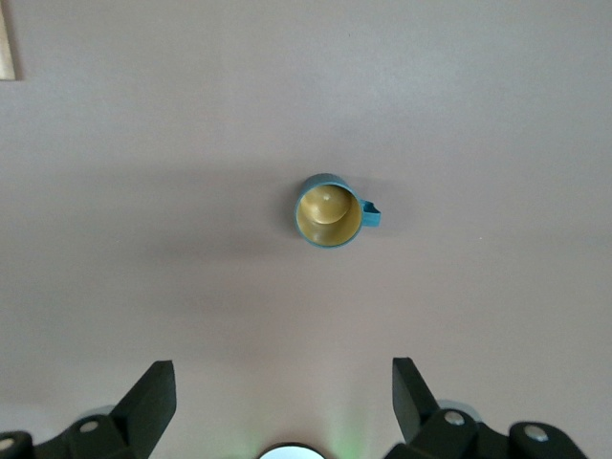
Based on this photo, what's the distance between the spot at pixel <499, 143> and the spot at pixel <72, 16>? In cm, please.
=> 58.1 centimetres or so.
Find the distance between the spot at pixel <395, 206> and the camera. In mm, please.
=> About 529 millimetres.
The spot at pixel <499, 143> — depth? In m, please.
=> Its depth is about 0.500 metres.
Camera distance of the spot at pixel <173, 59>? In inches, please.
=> 18.8 inches.
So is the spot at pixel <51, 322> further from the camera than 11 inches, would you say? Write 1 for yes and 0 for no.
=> 1
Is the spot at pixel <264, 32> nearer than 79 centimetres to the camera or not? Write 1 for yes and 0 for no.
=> 1
